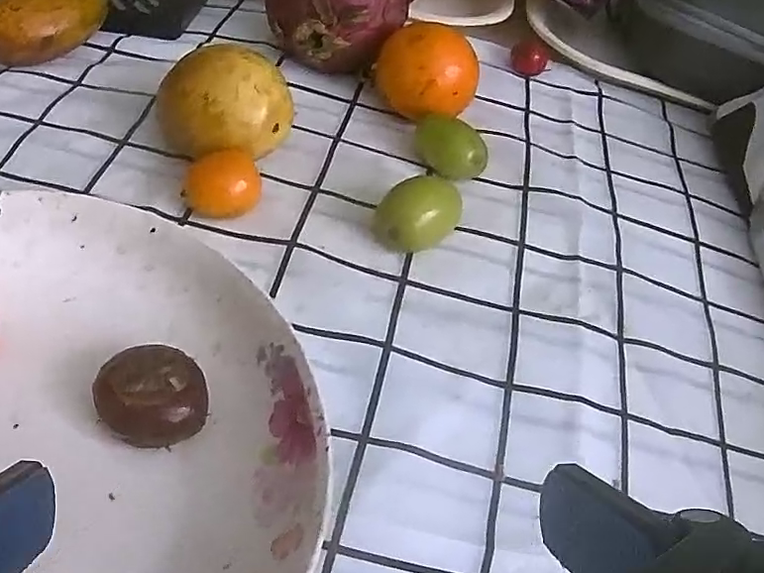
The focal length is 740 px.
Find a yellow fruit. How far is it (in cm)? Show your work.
Location: (223, 98)
Edge pixels: (157, 99), (291, 101)
Apparent span = √((291 - 157)² + (101 - 99)²) = 134 px
Real span ≈ 5.9 cm
Distance = focal length × real span / apparent span = 740 × 5.9 / 134 = 32.6 cm
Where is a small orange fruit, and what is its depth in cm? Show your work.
Location: (427, 66)
Edge pixels: (374, 71), (479, 71)
Apparent span = 479 - 374 = 105 px
Real span ≈ 5.3 cm
Distance = focal length × real span / apparent span = 740 × 5.3 / 105 = 37.4 cm
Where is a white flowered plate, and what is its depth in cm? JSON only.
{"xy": [179, 554], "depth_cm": 20.1}
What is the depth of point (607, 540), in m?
0.10
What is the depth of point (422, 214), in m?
0.29
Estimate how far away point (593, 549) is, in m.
0.11
